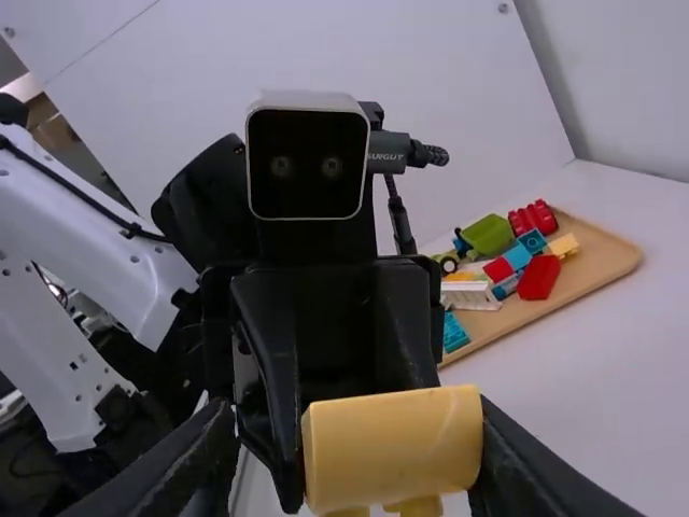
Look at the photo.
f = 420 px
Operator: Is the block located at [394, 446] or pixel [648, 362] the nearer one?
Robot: block located at [394, 446]
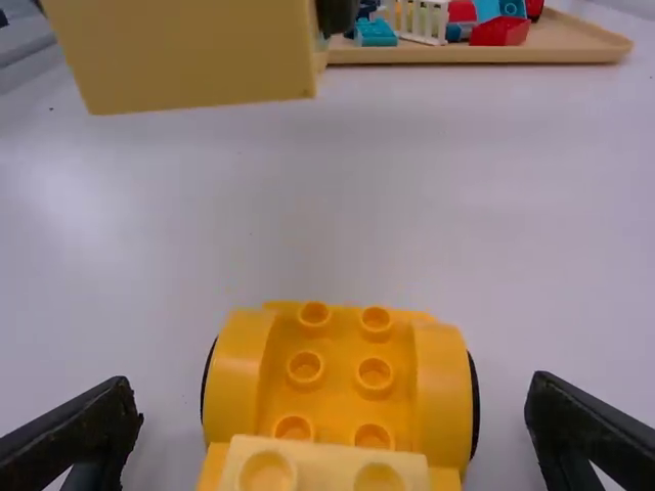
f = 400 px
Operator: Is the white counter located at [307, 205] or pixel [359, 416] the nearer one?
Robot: pixel [359, 416]
